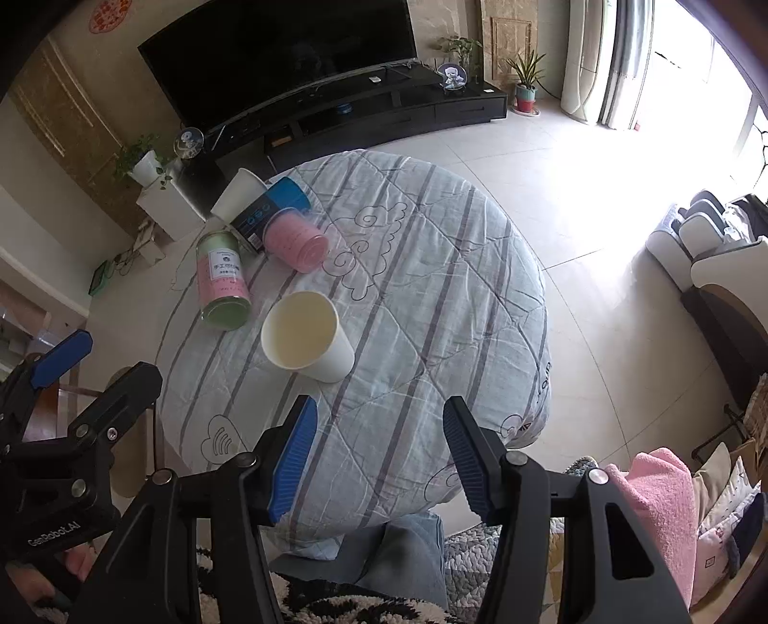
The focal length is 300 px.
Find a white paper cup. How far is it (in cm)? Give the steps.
Location: (305, 339)
Edges: (299, 372), (324, 295)
Apparent size = √((324 − 299)² + (372 − 295)²) = 81 px
Physical size ≈ 6.9 cm
Depth = focal length × physical size ÷ apparent size = 300 × 6.9 ÷ 81 = 25.6 cm
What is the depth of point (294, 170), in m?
0.48
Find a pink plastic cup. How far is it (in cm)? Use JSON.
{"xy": [292, 237], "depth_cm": 33.3}
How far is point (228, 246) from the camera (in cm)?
35.9
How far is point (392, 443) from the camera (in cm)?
27.3
